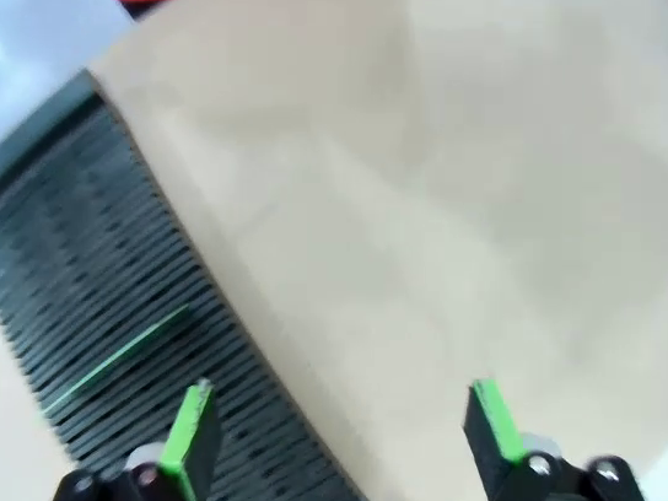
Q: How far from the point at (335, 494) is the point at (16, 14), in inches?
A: 62.1 in
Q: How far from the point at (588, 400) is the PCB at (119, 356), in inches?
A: 13.9 in
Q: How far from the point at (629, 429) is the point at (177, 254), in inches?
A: 15.0 in
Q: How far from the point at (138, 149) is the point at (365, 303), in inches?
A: 8.6 in
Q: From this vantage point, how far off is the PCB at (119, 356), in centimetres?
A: 28.5 cm
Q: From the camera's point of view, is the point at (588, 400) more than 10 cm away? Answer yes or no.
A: yes
